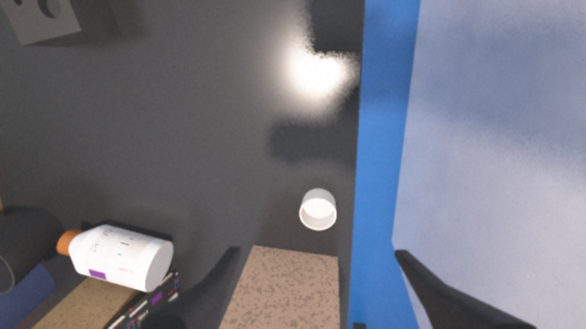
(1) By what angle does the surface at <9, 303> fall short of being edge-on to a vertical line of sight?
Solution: around 0 deg
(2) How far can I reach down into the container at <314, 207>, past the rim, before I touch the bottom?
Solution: around 20 mm
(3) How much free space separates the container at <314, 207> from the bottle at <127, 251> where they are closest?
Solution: around 172 mm
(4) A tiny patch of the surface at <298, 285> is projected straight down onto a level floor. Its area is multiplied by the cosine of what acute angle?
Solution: around 90 deg
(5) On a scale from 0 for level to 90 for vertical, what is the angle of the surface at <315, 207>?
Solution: around 0 deg
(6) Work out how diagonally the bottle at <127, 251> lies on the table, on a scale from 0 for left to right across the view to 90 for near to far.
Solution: around 12 deg
